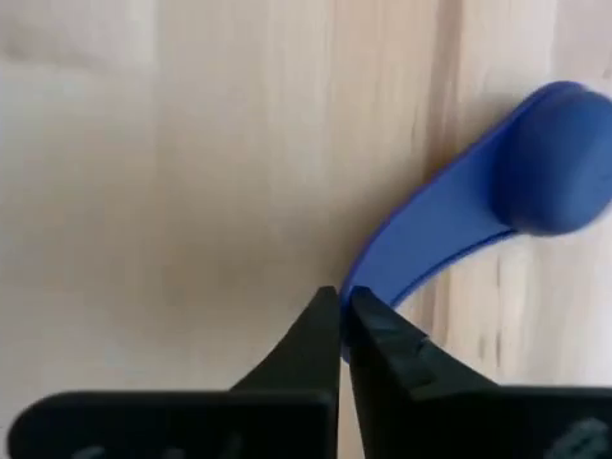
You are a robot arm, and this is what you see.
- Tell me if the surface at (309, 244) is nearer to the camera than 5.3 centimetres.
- No
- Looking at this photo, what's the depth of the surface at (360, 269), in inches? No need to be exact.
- ~5 inches
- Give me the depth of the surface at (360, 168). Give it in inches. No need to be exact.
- ~5 inches
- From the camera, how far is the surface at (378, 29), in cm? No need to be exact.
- ~12 centimetres
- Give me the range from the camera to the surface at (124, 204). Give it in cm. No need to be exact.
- ~10 centimetres
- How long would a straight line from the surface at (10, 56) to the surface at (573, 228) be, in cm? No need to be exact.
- ~16 centimetres
